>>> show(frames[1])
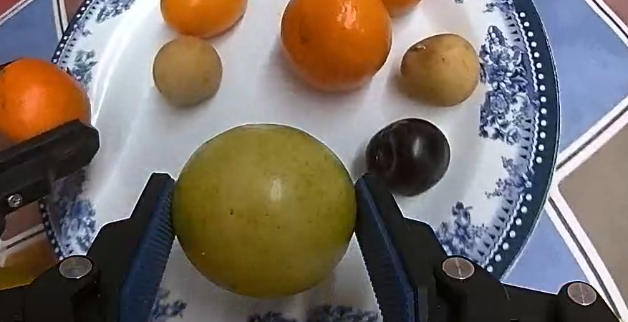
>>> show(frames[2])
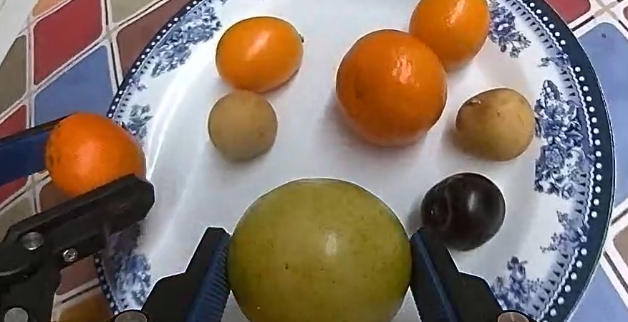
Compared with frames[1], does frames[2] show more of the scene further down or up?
up

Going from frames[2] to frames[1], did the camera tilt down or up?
down

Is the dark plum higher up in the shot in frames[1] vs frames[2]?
yes

